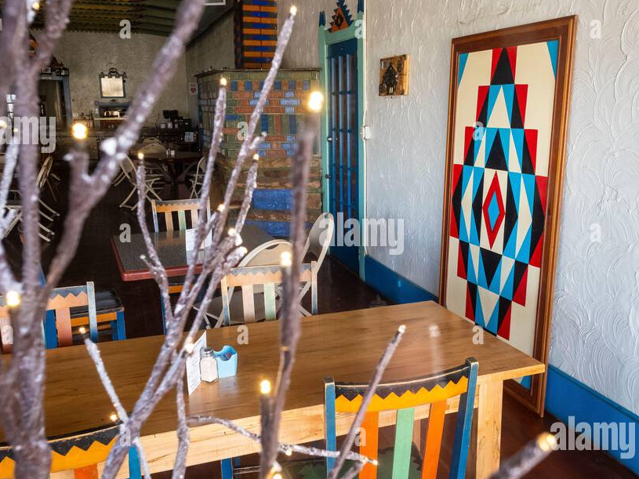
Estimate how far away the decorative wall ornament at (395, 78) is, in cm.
491.4
